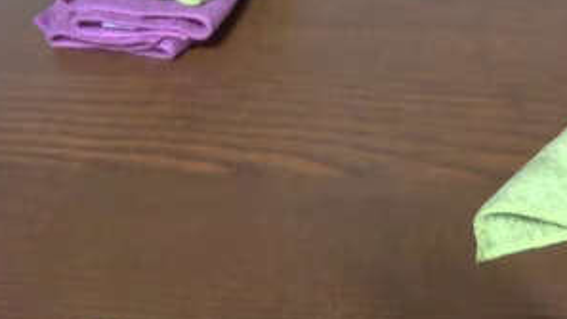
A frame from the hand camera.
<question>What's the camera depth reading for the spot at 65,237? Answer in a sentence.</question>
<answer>Measured from the camera, the spot at 65,237 is 0.323 m away.</answer>
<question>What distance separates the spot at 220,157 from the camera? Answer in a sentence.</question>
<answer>The distance from the camera to the spot at 220,157 comes out to 0.351 m.</answer>
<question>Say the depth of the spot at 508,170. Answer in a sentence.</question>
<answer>From the viewpoint of this photo, the spot at 508,170 is 0.315 m away.</answer>
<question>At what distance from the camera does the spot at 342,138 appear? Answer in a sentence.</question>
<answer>Looking through the camera, the spot at 342,138 is about 0.351 m away.</answer>
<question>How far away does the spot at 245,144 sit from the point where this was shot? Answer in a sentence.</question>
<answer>From where the picture was taken, the spot at 245,144 is about 0.357 m away.</answer>
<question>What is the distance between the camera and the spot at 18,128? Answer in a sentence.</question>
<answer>Along the camera's viewing axis, the spot at 18,128 is 0.390 m out.</answer>
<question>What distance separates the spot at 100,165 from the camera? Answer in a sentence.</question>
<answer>Looking through the camera, the spot at 100,165 is about 0.358 m away.</answer>
